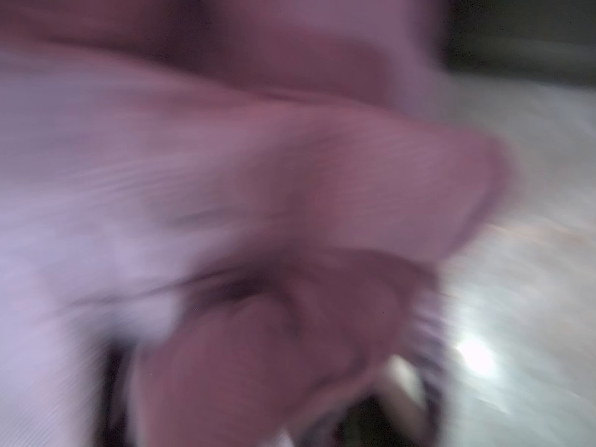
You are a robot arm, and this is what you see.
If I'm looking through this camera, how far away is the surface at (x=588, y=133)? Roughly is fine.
It's 0.10m away.

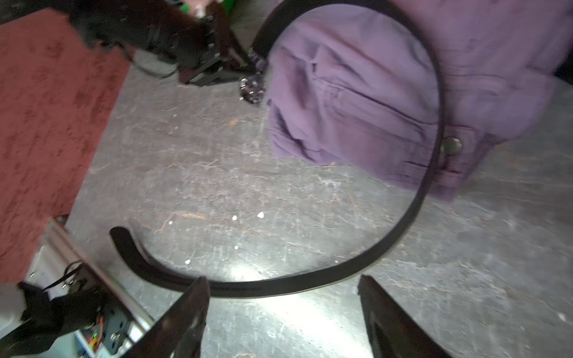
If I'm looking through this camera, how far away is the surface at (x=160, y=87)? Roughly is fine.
It's 0.48m away.

